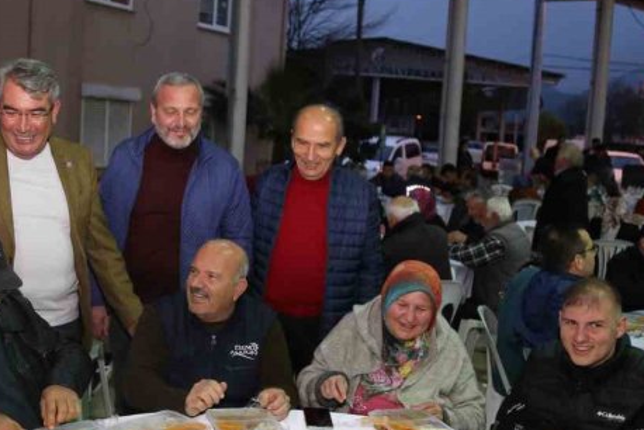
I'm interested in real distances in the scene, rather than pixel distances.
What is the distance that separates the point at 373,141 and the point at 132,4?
8868mm

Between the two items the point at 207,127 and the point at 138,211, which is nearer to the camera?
the point at 138,211

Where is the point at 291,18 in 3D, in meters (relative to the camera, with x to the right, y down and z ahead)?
(-1.27, -7.90, 32.27)

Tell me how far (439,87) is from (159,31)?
71.9 ft

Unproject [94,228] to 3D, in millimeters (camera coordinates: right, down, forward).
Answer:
(-953, 56, 3252)

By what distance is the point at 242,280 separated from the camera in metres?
3.09

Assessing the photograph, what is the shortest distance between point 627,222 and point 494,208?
130 inches

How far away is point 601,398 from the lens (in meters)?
2.94

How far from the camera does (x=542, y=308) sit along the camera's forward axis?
461 centimetres

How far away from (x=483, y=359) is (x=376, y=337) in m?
4.16

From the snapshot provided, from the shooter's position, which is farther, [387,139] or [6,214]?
[387,139]

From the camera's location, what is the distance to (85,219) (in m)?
3.21

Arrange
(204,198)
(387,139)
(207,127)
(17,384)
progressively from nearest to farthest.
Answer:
(17,384), (204,198), (207,127), (387,139)

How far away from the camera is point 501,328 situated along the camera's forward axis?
4882mm

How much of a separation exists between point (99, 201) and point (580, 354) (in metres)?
1.95

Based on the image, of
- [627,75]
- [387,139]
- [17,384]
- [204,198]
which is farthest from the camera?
[627,75]

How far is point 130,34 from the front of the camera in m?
14.3

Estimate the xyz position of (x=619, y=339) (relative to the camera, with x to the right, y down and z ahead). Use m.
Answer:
(1.04, 0.44, 3.01)

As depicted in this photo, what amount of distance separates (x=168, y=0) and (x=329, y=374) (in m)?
13.0

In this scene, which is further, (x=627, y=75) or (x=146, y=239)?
(x=627, y=75)

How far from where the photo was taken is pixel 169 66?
1528 centimetres

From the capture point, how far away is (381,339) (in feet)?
10.6

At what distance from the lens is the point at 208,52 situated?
53.8ft
